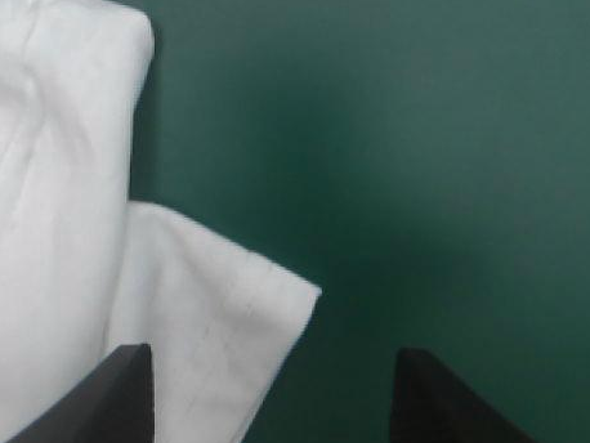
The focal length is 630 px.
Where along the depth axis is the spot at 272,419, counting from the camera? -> 17.1 cm.
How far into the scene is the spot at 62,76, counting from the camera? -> 15.5 cm.
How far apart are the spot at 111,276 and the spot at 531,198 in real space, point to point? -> 10.7 cm.
